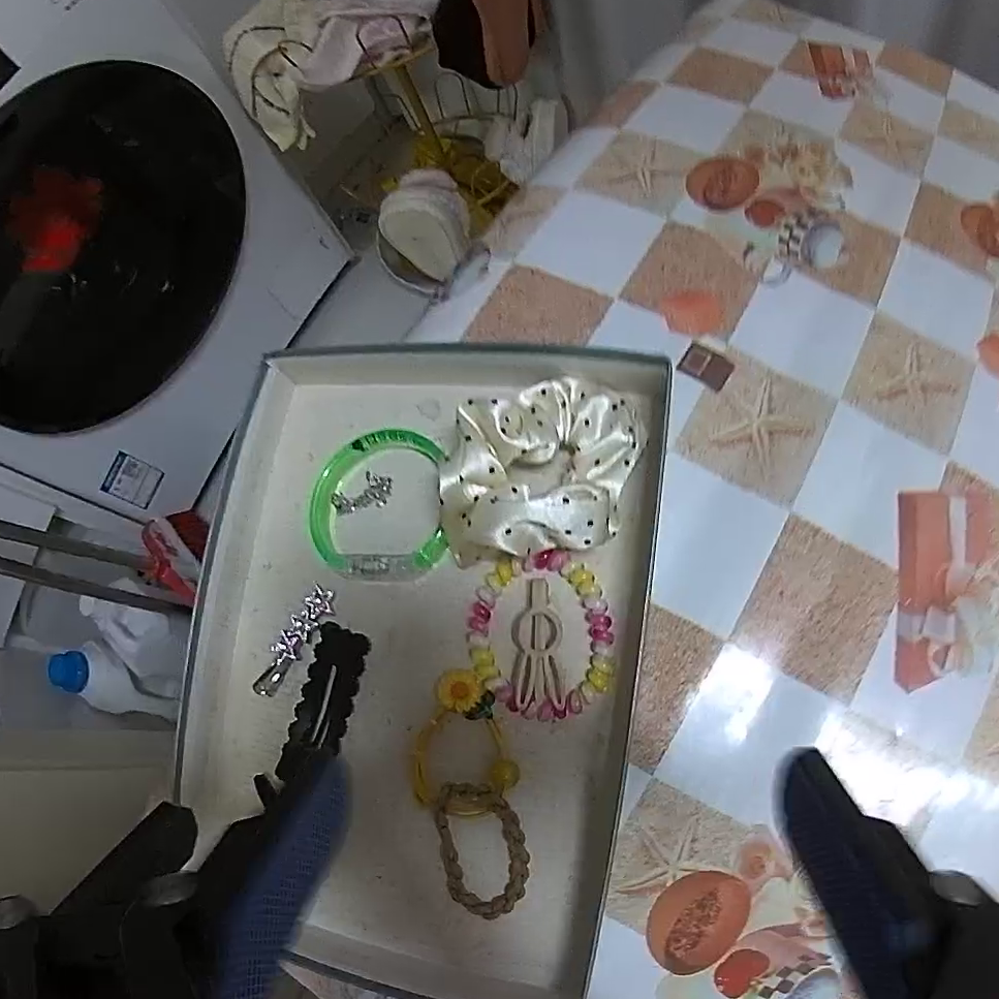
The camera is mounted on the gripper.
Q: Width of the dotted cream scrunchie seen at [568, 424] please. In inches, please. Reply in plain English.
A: The dotted cream scrunchie seen at [568, 424]: about 3.4 in.
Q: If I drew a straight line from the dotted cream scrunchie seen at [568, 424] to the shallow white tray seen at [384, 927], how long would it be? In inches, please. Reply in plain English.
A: Approximately 9.8 in.
